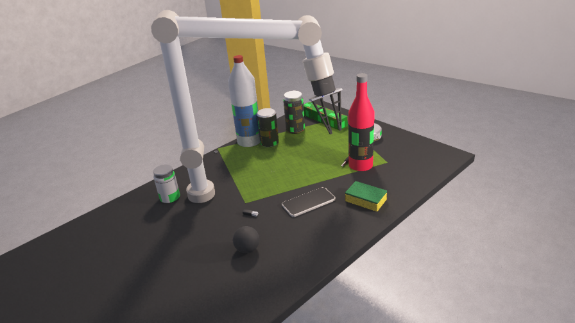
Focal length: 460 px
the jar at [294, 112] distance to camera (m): 1.59
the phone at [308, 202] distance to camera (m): 1.29
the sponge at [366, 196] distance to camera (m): 1.26
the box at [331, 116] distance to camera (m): 1.65
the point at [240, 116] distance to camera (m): 1.53
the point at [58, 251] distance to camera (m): 1.21
